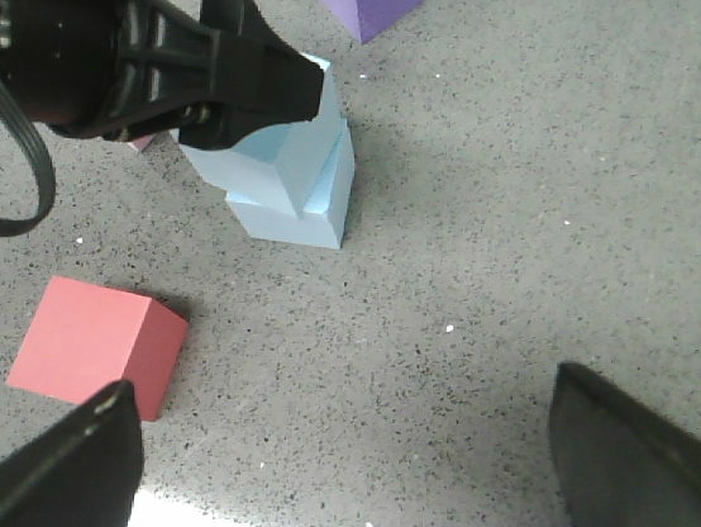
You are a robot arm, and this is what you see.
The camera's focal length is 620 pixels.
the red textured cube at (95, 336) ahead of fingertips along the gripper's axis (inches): 7.6
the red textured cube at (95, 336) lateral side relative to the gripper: left
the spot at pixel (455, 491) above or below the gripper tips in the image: below
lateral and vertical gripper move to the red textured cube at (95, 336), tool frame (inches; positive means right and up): [-5.2, -3.5]
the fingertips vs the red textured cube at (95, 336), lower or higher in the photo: lower
